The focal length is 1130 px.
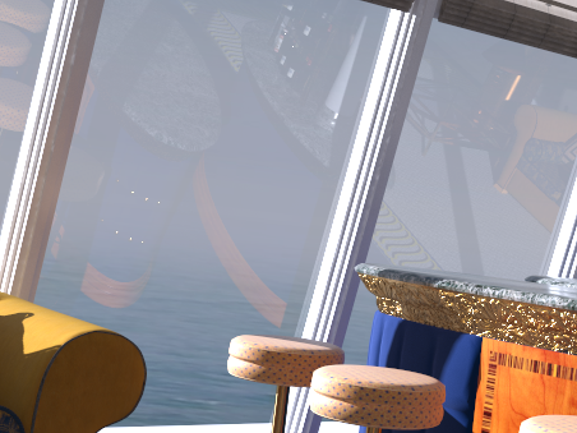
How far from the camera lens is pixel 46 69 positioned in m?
4.30

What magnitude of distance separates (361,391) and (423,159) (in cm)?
2395

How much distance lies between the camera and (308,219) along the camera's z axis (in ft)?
85.8

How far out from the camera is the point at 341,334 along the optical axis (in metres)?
5.29

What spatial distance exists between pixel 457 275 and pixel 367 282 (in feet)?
1.07

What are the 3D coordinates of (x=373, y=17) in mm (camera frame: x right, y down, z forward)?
(1997, -4713, 26590)

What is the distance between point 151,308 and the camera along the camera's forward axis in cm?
2564

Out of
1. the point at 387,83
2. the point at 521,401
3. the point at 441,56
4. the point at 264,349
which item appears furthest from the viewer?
the point at 441,56

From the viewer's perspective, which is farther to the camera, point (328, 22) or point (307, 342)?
point (328, 22)

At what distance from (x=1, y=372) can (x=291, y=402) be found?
2297mm

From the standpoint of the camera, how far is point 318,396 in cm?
324

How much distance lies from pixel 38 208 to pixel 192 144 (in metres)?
21.2

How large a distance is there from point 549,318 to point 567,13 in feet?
8.42

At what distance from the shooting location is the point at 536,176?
2738 centimetres

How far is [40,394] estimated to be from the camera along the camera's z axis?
3120mm

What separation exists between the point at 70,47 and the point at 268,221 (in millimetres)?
21737

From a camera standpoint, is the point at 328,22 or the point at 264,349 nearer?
the point at 264,349

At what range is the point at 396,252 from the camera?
88.0 feet

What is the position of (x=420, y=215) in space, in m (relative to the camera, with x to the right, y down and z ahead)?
(3.15, -0.03, 26.89)

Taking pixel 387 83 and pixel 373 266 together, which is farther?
pixel 387 83

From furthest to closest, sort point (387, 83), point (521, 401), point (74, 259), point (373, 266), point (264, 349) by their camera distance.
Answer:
point (74, 259) > point (387, 83) > point (373, 266) > point (264, 349) > point (521, 401)

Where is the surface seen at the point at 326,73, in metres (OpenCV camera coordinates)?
(0.87, -3.31, 26.20)

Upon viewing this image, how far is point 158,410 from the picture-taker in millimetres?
26298
